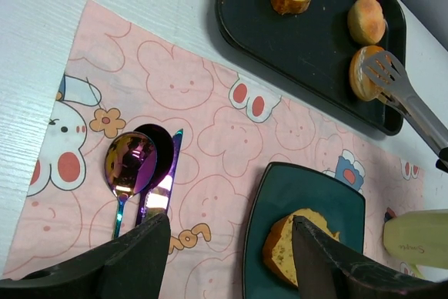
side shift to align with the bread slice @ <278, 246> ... Right 4.1 cm
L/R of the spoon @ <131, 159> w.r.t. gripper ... Left
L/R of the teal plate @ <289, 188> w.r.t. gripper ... Right
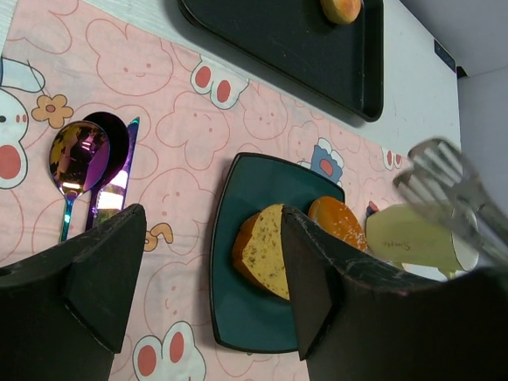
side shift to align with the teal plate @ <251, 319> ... Right 3.0 cm
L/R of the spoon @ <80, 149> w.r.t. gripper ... Left
